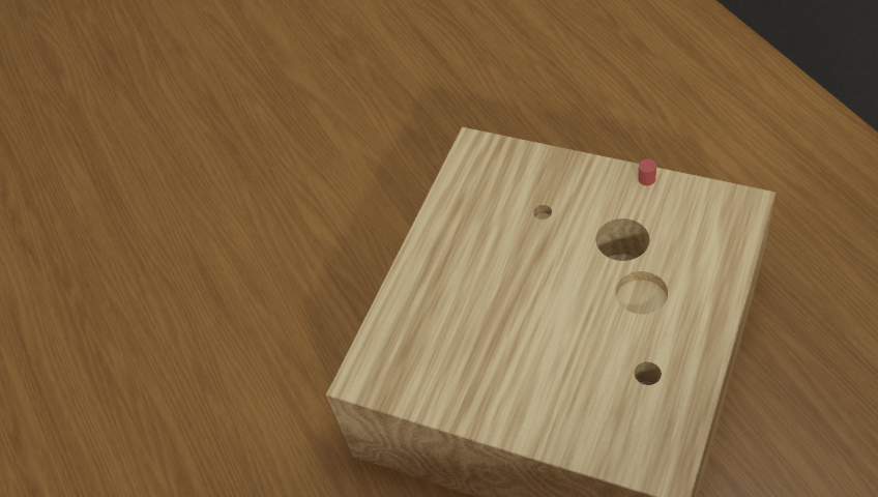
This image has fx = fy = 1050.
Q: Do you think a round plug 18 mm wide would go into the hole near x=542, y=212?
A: nope
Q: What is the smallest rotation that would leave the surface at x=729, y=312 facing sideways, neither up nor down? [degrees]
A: 90
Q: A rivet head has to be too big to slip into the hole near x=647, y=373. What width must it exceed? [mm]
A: 14
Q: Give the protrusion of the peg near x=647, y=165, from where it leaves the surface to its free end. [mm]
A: 12
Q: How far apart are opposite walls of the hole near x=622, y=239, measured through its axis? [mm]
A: 30
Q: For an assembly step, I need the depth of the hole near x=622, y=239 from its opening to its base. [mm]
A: 35
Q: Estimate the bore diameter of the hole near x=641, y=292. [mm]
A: 29
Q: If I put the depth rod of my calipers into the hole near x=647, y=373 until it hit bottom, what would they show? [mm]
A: 21
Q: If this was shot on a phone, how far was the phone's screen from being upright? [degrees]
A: 53
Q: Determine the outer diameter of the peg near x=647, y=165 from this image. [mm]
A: 10
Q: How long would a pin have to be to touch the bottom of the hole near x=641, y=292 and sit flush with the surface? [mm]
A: 8
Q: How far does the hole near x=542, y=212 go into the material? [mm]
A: 8
